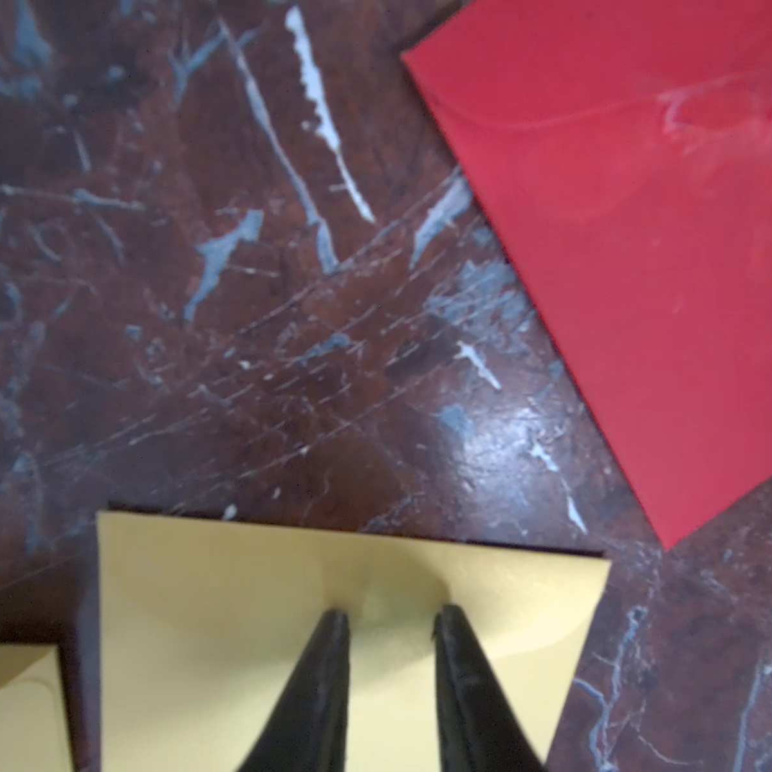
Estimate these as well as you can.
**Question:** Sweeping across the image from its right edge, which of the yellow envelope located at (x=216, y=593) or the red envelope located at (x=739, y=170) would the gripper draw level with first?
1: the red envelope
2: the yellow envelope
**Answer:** 1

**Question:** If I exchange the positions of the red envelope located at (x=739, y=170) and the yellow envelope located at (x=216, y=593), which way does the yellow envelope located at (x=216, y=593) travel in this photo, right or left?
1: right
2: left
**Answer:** 1

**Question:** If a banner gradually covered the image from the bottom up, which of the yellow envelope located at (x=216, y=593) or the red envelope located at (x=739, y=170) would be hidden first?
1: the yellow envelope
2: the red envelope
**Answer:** 1

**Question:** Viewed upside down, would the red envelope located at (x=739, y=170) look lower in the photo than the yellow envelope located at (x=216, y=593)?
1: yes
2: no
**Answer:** 1

